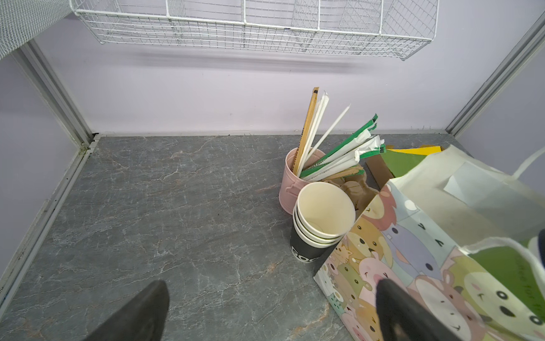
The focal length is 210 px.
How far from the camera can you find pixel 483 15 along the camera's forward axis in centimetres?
53.4

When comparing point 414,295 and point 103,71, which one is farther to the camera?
point 103,71

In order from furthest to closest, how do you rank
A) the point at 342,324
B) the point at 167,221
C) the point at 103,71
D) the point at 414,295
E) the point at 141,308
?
the point at 103,71 → the point at 167,221 → the point at 342,324 → the point at 414,295 → the point at 141,308

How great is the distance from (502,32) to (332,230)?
69.8 centimetres

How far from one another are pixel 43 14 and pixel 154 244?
0.363 meters

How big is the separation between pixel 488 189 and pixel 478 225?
3.9 cm

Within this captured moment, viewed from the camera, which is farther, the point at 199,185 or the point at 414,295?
the point at 199,185

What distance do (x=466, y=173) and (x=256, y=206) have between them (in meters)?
0.353

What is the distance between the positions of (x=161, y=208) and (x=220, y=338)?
10.32 inches

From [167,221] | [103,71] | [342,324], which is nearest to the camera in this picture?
[342,324]

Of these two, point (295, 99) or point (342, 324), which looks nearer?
point (342, 324)

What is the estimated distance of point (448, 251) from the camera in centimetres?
16.5

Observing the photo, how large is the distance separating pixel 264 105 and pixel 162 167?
31.7 cm

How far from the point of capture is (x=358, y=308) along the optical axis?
29.3 cm

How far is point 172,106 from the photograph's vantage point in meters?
0.567

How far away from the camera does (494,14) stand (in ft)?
1.764

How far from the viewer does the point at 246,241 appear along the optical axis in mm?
422

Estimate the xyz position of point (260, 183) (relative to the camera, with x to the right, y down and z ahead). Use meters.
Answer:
(-0.029, 0.029, 0.517)

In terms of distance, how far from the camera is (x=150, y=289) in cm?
8.2

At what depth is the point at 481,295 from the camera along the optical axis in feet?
0.512

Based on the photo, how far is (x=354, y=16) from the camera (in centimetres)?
48.4

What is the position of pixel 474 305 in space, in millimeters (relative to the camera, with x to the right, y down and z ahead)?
(154, 96, 163)

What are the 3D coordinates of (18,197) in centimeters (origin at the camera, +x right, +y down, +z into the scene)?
(-50.3, 5.0, 40.4)
